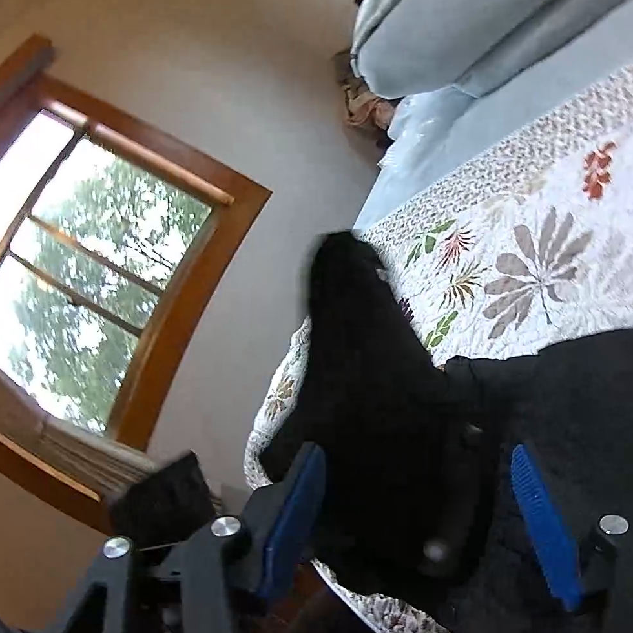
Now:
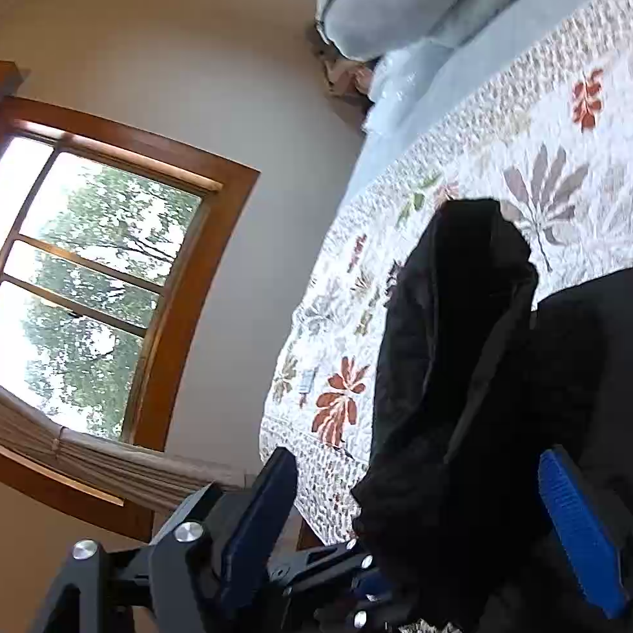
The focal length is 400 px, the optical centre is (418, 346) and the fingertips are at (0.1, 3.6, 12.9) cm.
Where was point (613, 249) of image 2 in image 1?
[605, 310]
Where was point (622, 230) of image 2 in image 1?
[615, 294]
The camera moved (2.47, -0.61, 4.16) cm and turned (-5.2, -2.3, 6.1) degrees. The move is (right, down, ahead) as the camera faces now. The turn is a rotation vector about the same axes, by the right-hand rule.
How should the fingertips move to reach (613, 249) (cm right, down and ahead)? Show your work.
Same point in image 1: (605, 310)
Lens distortion: too large to triangulate
Depth by eye ~ 24.8 cm
Right of the camera ~ 13.5 cm
Down from the camera ~ -6.7 cm
Offset = (right, down, depth) - fingertips = (13.5, -6.7, 24.8) - (0.1, 3.6, 12.9) = (13.4, -10.3, 11.9) cm
Would closing now pinch that exact spot? no
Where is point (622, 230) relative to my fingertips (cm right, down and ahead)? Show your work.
Same point in image 1: (615, 294)
Lens distortion: too large to triangulate
Depth by eye ~ 24.4 cm
Right of the camera ~ 14.2 cm
Down from the camera ~ -8.0 cm
Offset = (right, down, depth) - fingertips = (14.2, -8.0, 24.4) - (0.1, 3.6, 12.9) = (14.1, -11.6, 11.5) cm
Would closing now pinch that exact spot? no
